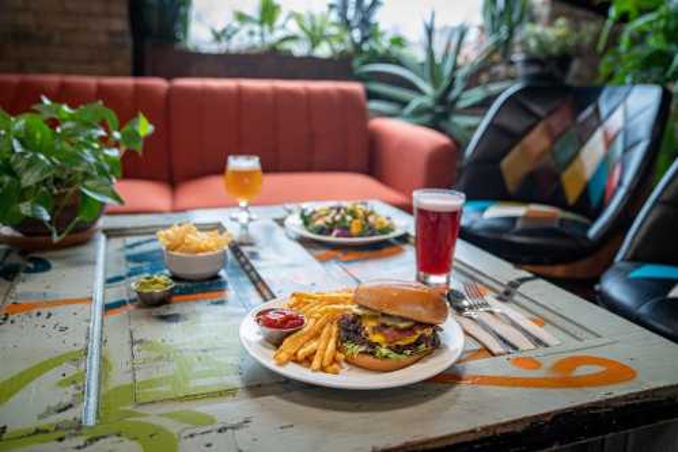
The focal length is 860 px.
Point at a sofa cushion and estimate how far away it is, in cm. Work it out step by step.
Location: (288, 189)
Endpoints: (174, 192), (402, 194)
Size in pixels = sqrt((402 - 174)^2 + (194 - 192)^2) = 228 px
True size: about 66.7 cm
Distance = focal length * true size / size in pixels = 860 * 66.7 / 228 = 251.6 cm
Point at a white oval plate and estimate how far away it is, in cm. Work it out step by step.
Location: (353, 372)
Endpoints: (245, 348), (451, 364)
Size in pixels = sqrt((451 - 245)^2 + (364 - 348)^2) = 207 px
True size: about 26.9 cm
Distance = focal length * true size / size in pixels = 860 * 26.9 / 207 = 111.8 cm
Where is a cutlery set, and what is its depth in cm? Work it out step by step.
Location: (496, 322)
Endpoints: (447, 293), (553, 345)
Size in pixels = sqrt((553 - 447)^2 + (345 - 293)^2) = 118 px
True size: about 17.6 cm
Distance = focal length * true size / size in pixels = 860 * 17.6 / 118 = 128.3 cm
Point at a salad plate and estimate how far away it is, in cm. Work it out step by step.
Location: (343, 223)
Endpoints: (286, 219), (405, 228)
Size in pixels = sqrt((405 - 286)^2 + (228 - 219)^2) = 119 px
True size: about 23.1 cm
Distance = focal length * true size / size in pixels = 860 * 23.1 / 119 = 166.9 cm
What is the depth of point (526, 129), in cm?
250.1
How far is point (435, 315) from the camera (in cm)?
115.0
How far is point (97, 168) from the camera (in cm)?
151.2
